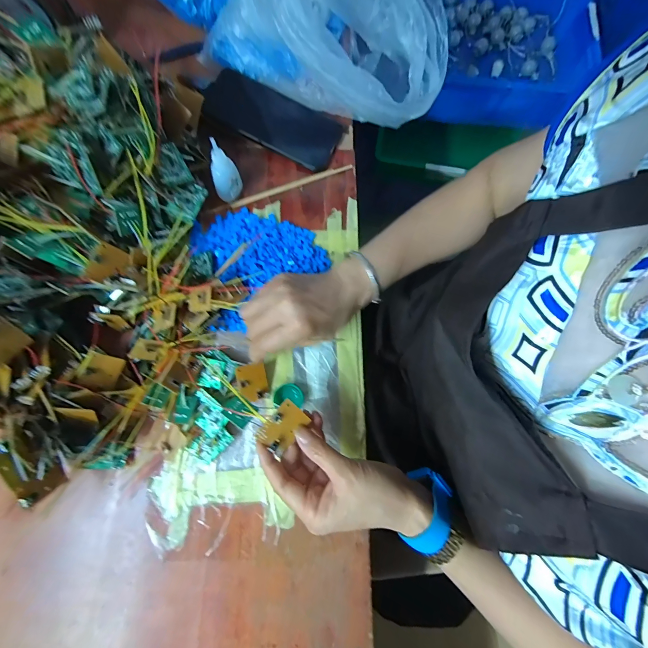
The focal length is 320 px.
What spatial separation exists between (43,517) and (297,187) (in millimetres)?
463

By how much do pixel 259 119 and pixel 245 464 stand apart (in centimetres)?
47.0

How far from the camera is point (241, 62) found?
0.43 m

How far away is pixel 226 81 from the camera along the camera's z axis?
1.423 ft

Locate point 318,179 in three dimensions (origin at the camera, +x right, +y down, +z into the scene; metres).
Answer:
(-0.008, -0.189, 0.418)

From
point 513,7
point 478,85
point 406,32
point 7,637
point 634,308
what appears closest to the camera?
point 634,308

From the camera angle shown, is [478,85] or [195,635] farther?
[478,85]

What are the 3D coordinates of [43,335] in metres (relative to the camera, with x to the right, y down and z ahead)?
(-0.274, 0.011, 0.311)

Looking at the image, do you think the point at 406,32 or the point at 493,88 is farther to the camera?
the point at 493,88

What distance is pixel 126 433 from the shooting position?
336 mm

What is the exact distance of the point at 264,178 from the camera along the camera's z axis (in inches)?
16.27

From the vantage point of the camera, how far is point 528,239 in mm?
203

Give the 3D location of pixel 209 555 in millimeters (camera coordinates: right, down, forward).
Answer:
(-117, 236, 325)

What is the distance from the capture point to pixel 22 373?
29.0 cm

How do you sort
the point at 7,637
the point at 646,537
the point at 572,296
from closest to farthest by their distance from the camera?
1. the point at 646,537
2. the point at 572,296
3. the point at 7,637

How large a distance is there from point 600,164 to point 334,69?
28.6 cm

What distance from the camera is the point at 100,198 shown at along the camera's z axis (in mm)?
320

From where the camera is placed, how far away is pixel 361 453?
13.52 inches

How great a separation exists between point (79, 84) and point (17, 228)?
0.15 meters

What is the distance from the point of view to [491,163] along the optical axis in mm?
332

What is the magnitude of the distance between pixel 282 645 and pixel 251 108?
2.121ft

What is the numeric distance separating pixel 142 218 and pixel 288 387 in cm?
23.2

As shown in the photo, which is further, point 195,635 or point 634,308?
point 195,635
